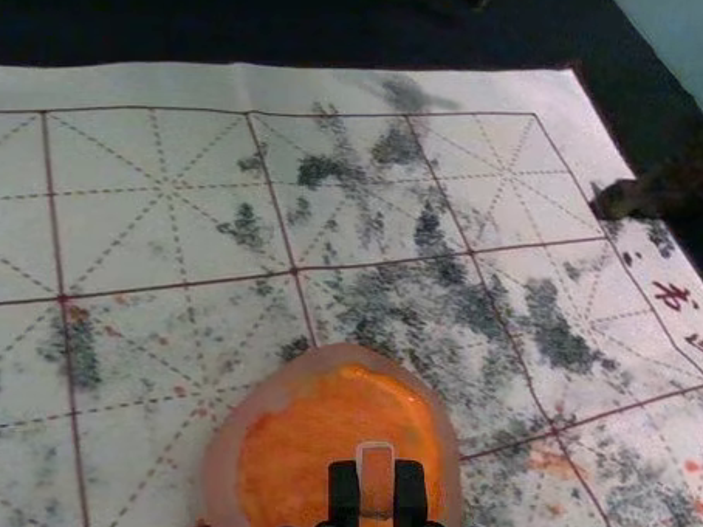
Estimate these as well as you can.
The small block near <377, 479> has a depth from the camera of 15.0 cm.
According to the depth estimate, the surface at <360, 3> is 41.6 cm from the camera.
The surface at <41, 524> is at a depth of 19.8 cm.
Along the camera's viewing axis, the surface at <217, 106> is 32.5 cm out.
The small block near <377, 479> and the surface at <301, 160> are 20.6 cm apart.
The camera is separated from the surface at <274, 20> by 37.8 cm.
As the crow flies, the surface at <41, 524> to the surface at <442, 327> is 18.3 cm.
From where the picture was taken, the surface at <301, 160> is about 32.3 cm away.
